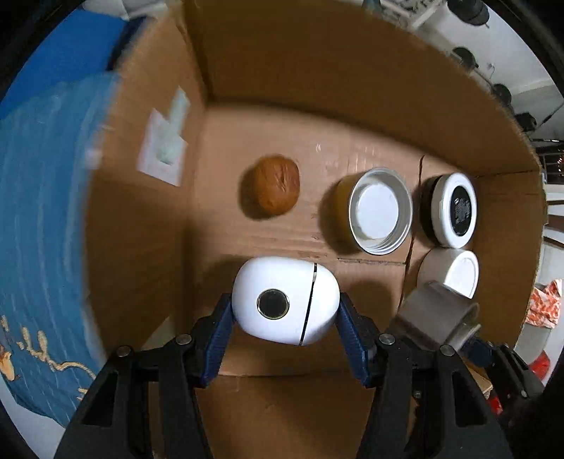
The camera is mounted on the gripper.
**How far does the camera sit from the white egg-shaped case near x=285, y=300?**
8.6 centimeters.

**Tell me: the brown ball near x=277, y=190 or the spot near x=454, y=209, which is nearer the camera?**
The brown ball.

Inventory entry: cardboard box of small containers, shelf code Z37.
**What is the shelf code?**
Shelf code Z37

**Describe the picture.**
A black gripper holds a white rounded object with a dark circle on it over an open cardboard box containing a brown lump and several small containers.

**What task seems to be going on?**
The gripper seems to be picking up or placing a white rounded object in a cardboard box.

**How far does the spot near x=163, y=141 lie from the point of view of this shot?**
8.6 centimeters.

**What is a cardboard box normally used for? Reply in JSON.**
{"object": "cardboard box", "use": "storing or carrying things"}

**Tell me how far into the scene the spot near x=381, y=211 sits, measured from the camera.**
14.4 centimeters.

